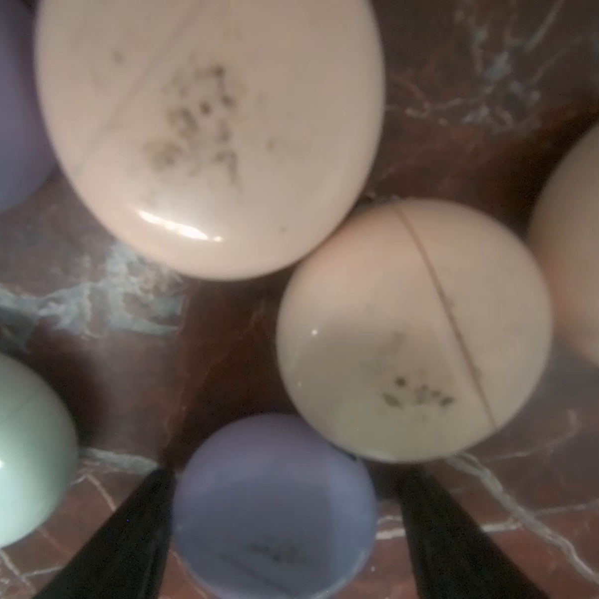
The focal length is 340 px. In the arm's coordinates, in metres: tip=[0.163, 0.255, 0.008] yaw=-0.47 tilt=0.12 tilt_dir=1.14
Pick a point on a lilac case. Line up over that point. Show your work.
Lilac case: at (275, 514)
Spot straight below the gripper: (288, 486)
Error right in the image ≈ -0.003 m
Error up in the image ≈ 0.012 m, after correcting for the viewing angle (in raw pixels, the point is below the landing spot)
Image right, in the arm's axes = (cos(yaw), sin(yaw)) = (cos(-0.47), sin(-0.47)) = (0.892, -0.453)
Image up, in the arm's axes = (-sin(yaw), cos(yaw)) = (0.453, 0.892)
Move = error right * image right + error up * image up = -0.003 * (0.892, -0.453) + 0.012 * (0.453, 0.892) = (0.003, 0.012) m
Target = tip + move = (0.163, 0.255) + (0.003, 0.012) = (0.166, 0.267) m
Length of the move = sqrt(0.003^2 + 0.012^2) = 0.012 m
Already lined up (within 0.02 m)? 0.012 < 0.02, so yes
